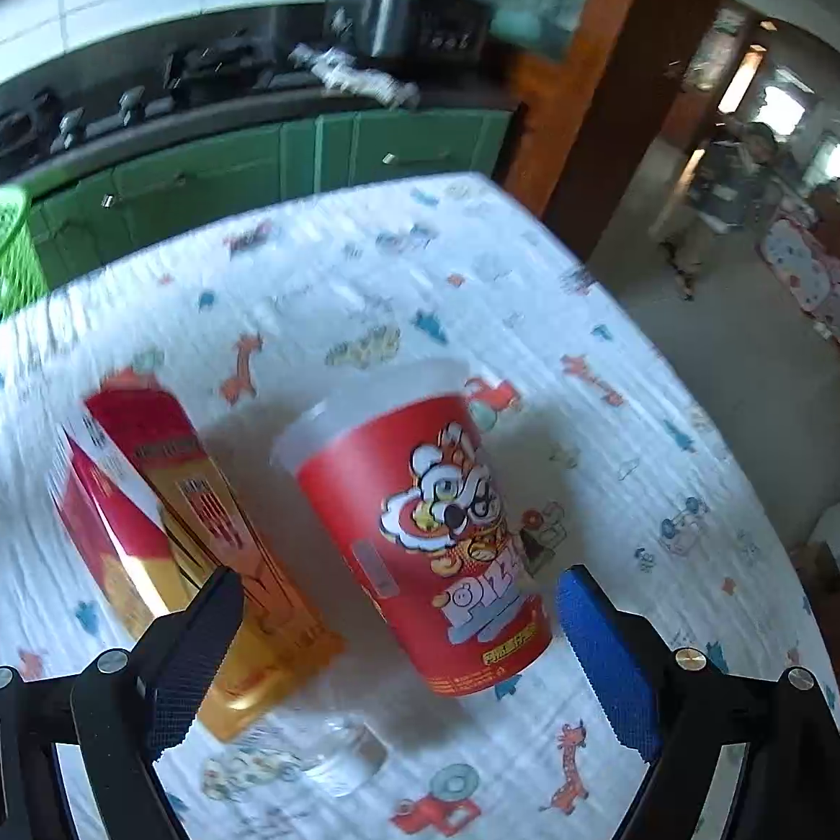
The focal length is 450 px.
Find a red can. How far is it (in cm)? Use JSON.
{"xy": [400, 483], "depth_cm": 14.7}
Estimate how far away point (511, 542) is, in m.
0.157
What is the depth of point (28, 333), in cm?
23.8
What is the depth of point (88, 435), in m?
0.135
